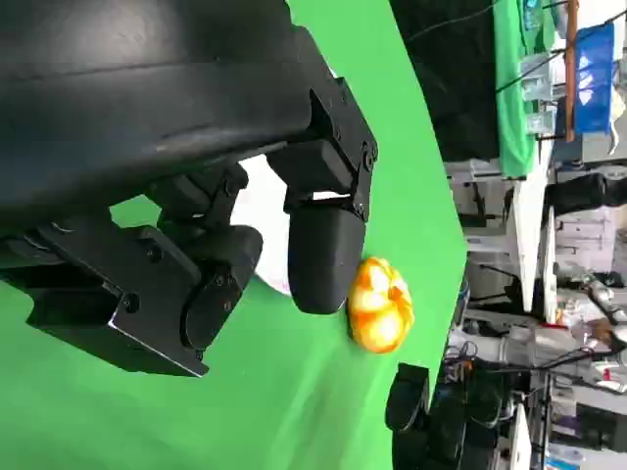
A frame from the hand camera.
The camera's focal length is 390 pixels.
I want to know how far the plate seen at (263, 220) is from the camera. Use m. 0.300
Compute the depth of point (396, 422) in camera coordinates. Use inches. 12.0
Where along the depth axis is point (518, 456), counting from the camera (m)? 1.814
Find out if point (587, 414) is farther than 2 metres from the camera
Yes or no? Yes
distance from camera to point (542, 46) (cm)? 107.4
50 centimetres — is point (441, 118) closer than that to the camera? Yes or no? No
